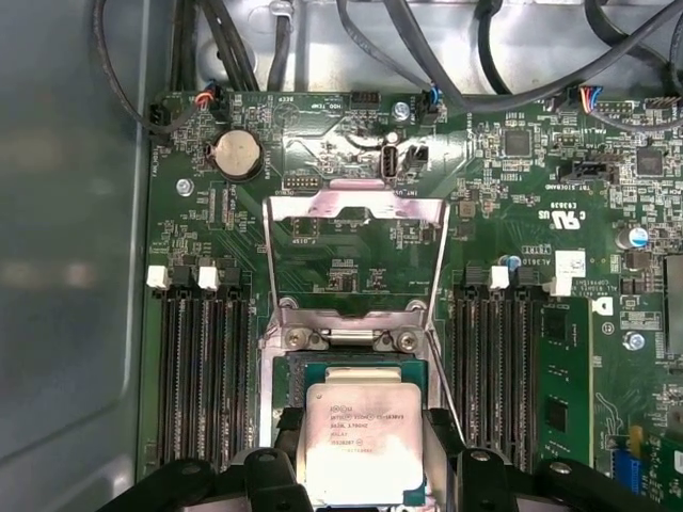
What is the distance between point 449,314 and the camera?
0.591 ft

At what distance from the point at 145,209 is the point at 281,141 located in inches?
2.62

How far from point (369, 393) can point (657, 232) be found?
0.14 metres

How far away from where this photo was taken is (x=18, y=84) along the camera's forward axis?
0.368 feet

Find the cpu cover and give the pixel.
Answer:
(352, 205)

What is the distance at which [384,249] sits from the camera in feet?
0.60

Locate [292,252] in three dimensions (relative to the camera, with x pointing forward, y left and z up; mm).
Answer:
(183, 20, 4)

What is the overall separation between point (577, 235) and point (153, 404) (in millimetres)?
196

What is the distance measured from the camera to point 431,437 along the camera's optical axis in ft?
0.44

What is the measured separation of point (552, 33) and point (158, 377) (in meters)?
0.24

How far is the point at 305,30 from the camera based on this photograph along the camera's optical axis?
20.5 cm

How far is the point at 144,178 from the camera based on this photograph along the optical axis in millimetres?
184

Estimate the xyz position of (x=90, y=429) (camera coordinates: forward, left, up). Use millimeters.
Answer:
(150, 89, -61)

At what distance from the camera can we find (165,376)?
0.18m

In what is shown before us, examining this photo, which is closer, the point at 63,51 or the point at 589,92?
the point at 63,51

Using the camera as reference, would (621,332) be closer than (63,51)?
No

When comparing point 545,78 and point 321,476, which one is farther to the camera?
point 545,78

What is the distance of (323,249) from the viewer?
0.602 ft
